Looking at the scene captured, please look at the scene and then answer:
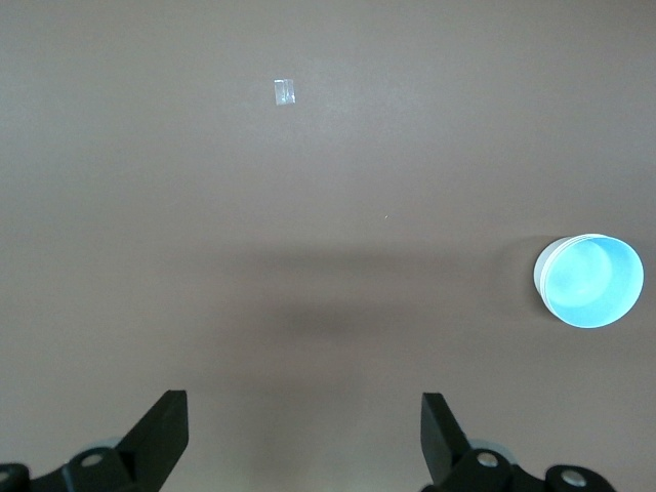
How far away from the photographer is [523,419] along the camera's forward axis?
60.1 cm

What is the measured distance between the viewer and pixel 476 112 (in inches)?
19.96

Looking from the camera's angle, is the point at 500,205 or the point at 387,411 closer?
the point at 500,205

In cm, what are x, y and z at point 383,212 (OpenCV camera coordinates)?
(7.1, -5.1, 53.8)

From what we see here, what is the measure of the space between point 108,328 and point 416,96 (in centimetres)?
54.6

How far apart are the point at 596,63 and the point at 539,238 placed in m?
0.227

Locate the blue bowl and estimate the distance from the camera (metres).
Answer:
(588,282), 0.542 metres

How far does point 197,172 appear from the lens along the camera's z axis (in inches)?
20.96

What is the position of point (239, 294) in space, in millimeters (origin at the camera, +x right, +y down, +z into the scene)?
(-132, 63, 569)

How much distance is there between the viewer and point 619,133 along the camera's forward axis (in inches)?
20.01

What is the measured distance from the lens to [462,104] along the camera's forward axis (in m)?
0.505

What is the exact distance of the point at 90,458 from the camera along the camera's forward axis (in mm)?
103

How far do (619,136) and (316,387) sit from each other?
0.538m

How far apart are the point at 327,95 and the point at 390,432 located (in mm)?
498

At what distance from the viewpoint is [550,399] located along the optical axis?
0.593 metres

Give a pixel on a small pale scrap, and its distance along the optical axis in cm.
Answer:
(285, 92), 50.8 cm

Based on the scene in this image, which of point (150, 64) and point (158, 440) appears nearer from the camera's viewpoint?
point (158, 440)

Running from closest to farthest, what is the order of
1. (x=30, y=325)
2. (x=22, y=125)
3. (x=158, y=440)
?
(x=158, y=440) < (x=22, y=125) < (x=30, y=325)

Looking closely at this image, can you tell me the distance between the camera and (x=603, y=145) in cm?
51.2
